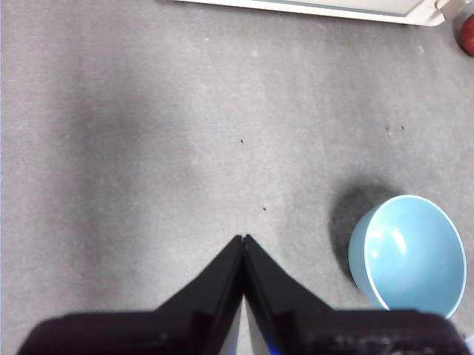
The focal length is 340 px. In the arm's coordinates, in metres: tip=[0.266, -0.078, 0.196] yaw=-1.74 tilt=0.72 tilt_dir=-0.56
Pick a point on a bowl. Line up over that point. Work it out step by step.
Bowl: at (407, 255)
Where the gripper would land: (176, 273)
Gap right in the image ≈ 0.248 m
Gap up in the image ≈ 0.019 m
Image right, in the arm's axes = (cos(yaw), sin(yaw)) = (cos(-1.74), sin(-1.74)) = (-0.168, -0.986)
Image up, in the arm's axes = (-sin(yaw), cos(yaw)) = (0.986, -0.168)
Move = gap right · image right + gap up · image up = 0.248 · (-0.168, -0.986) + 0.019 · (0.986, -0.168) = (-0.023, -0.248) m
Goal = tip + move = (0.266, -0.078) + (-0.023, -0.248) = (0.243, -0.326) m
Length of the move = √((-0.023)² + (-0.248)²) = 0.249 m
Lined up already (within 0.02 m)? 0.249 ≥ 0.02, so no
